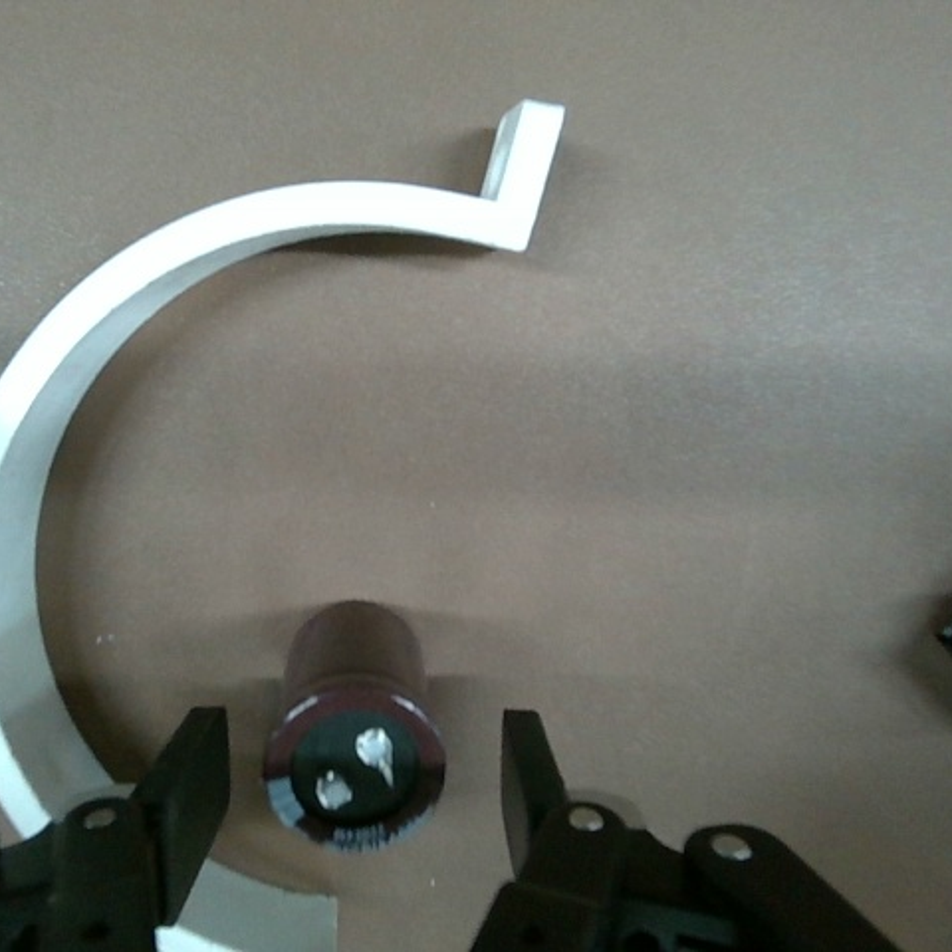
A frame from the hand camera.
Question: If a line-scan sensor read this frame column by column starting from the right edge, which would it capture first, the capacitor or the white curved bracket?
(a) the capacitor
(b) the white curved bracket
Answer: a

Question: To push the white curved bracket toward the capacitor, should I put my hand on the right or left side of the white curved bracket, as seen from the camera?
(a) left
(b) right
Answer: a

